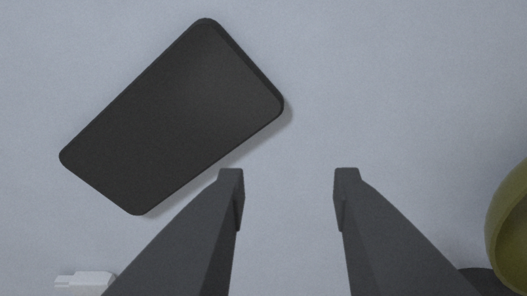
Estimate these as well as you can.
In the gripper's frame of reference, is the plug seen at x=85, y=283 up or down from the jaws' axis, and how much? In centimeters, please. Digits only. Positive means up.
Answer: -16.7
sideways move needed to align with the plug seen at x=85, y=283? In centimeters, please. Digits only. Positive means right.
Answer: -16.2
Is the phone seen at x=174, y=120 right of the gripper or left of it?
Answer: left
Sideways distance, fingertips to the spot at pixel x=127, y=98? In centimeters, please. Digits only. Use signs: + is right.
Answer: -9.2
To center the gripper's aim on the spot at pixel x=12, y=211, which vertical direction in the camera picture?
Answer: down
